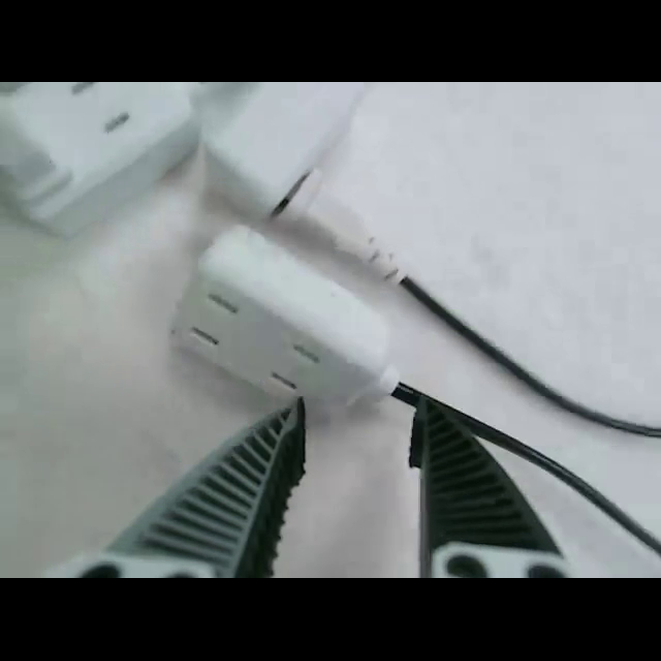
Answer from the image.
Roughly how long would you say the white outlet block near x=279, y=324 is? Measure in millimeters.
55 millimeters

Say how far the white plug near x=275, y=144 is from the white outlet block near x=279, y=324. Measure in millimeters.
40 millimeters

